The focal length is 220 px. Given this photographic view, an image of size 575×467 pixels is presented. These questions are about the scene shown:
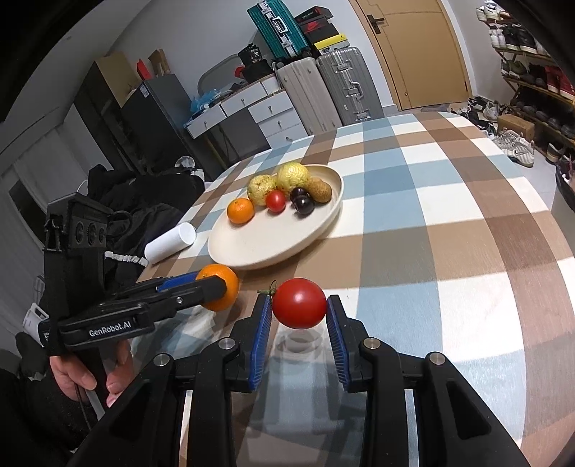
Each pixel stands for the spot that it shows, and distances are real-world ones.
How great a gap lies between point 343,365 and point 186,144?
2668 millimetres

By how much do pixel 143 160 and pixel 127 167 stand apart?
34.7 cm

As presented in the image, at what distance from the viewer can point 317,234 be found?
0.238 metres

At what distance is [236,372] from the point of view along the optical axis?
66 mm

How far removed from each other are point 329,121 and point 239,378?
6.832 feet

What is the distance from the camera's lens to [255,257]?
0.284m

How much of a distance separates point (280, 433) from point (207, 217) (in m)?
0.458

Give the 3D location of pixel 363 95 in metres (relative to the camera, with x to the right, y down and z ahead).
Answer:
(0.549, -1.284, 1.463)

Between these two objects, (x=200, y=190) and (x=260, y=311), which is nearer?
(x=260, y=311)

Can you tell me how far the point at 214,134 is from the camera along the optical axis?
2.444m

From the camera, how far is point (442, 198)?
0.713ft

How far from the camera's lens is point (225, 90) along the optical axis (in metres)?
2.057

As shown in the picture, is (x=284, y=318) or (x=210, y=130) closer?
(x=284, y=318)

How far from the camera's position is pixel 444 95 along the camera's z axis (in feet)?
5.719

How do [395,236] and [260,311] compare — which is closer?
[260,311]

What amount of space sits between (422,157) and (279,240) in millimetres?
263

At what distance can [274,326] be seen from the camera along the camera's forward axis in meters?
0.201

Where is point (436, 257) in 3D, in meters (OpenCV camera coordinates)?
(0.127, 0.009, 0.175)

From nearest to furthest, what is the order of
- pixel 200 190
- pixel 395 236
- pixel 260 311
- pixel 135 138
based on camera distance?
1. pixel 260 311
2. pixel 395 236
3. pixel 200 190
4. pixel 135 138

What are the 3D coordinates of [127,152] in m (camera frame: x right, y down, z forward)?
(-2.348, -1.325, 2.144)

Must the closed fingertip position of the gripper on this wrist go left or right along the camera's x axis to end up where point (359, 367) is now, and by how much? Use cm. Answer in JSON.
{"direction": "right", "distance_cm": 2.1}

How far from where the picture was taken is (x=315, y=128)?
1831mm

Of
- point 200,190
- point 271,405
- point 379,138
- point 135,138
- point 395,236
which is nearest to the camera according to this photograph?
point 271,405

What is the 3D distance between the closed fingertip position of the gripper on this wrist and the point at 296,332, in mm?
70

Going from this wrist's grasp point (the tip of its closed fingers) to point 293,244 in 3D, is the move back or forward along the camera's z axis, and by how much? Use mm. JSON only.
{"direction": "forward", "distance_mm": 99}

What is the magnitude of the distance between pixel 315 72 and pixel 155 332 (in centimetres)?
201.0

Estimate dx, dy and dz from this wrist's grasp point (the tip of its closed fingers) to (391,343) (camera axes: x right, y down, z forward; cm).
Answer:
(6.9, 3.5, 1.6)
